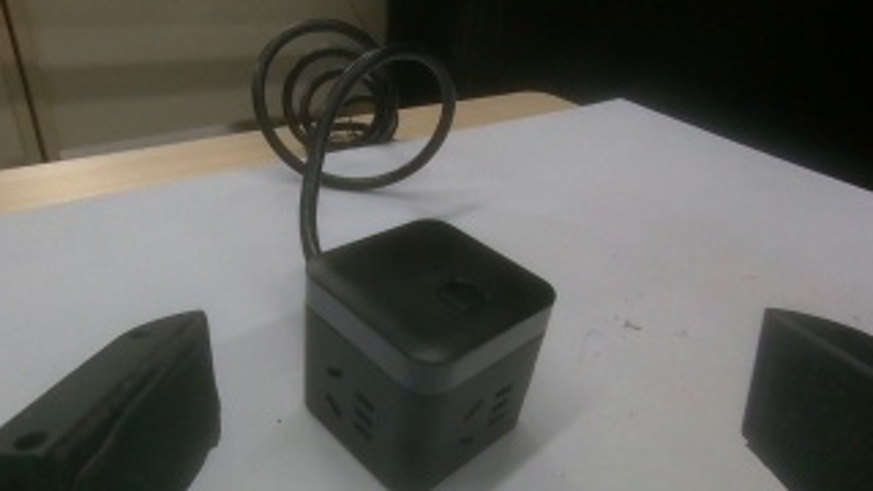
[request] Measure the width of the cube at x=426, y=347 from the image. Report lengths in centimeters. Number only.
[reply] 7.3
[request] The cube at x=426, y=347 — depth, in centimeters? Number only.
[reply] 15.2
